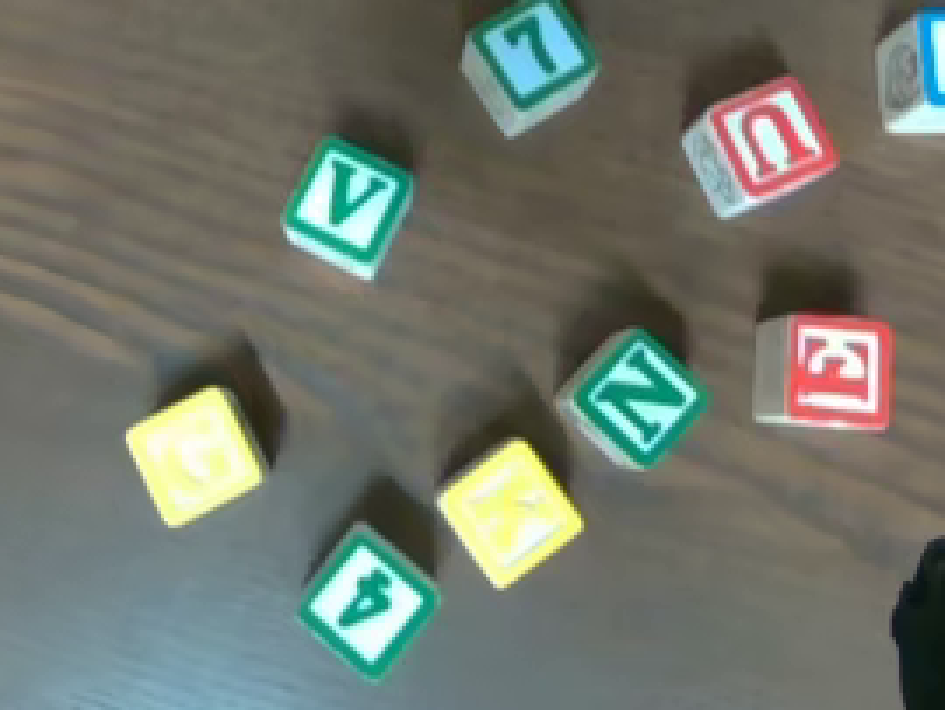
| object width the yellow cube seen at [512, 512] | 2.9 centimeters |
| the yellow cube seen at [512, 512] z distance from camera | 31.6 centimeters |
